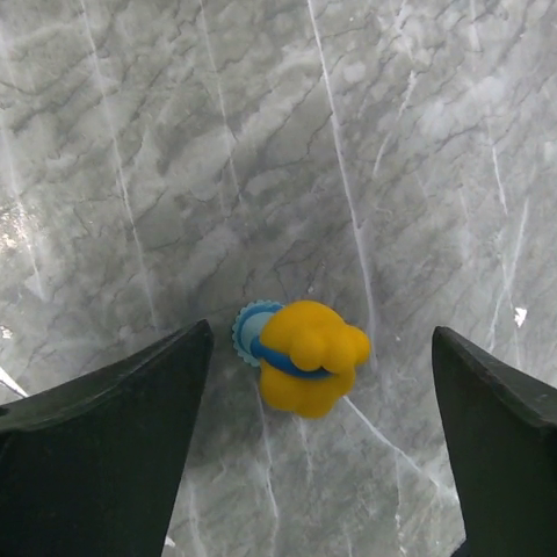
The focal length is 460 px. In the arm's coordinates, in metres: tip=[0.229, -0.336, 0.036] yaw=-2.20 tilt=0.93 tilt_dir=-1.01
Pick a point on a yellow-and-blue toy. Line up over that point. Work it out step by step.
Yellow-and-blue toy: at (301, 342)
Going straight down, the gripper lands at: (319, 335)
Offset right in the image ≈ -0.017 m
Offset up in the image ≈ 0.003 m
Image right, in the arm's axes = (cos(yaw), sin(yaw)) = (cos(-2.20), sin(-2.20)) = (-0.589, -0.808)
Image up, in the arm's axes = (-sin(yaw), cos(yaw)) = (0.808, -0.589)
Move = offset right × image right + offset up × image up = -0.017 × (-0.589, -0.808) + 0.003 × (0.808, -0.589) = (0.012, 0.012) m
Target = tip + move = (0.229, -0.336) + (0.012, 0.012) = (0.241, -0.324) m
Length of the move = √(0.012² + 0.012²) = 0.017 m
Lined up to begin with (within 0.02 m)? 0.017 < 0.02, so yes
